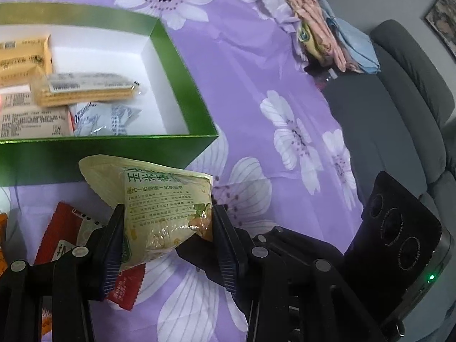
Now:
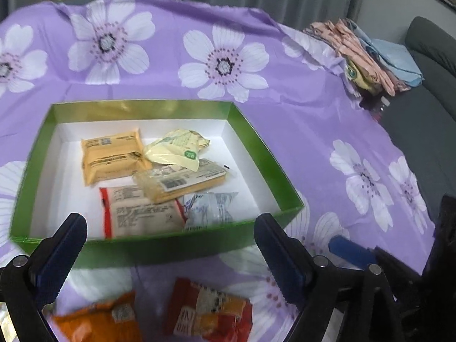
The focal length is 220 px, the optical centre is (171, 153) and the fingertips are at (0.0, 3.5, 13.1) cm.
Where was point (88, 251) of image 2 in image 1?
out of view
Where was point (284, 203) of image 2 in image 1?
[196, 130]
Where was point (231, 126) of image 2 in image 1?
[153, 44]
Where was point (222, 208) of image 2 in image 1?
[117, 120]
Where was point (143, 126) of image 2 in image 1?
[56, 34]
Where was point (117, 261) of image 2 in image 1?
out of view
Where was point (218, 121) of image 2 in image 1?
[140, 37]
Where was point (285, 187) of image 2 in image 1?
[201, 116]
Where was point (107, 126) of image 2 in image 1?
[18, 32]
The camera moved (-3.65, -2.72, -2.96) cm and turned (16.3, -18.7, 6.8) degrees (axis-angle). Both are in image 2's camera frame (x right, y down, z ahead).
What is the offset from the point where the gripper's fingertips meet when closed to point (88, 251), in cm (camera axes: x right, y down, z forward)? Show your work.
Same point in image 1: out of view, so can't triangulate
Depth ~ 15.4 cm
Right of the camera ~ -6.6 cm
Down from the camera ~ 7.8 cm
From the fingertips = (right, down, depth) - fingertips = (-6.6, 7.8, 15.4) - (0.0, 3.5, 13.1) = (-6.6, 4.3, 2.3) cm
Is that point where the fingertips would close? no
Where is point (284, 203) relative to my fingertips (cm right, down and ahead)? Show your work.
Same point in image 1: (196, 130)
Lens distortion: too large to triangulate
Depth ~ 21.5 cm
Right of the camera ~ 12.5 cm
Down from the camera ~ 5.5 cm
From the fingertips = (right, down, depth) - fingertips = (12.5, 5.5, 21.5) - (0.0, 3.5, 13.1) = (12.5, 2.0, 8.4) cm
Is that point where the fingertips would close? no
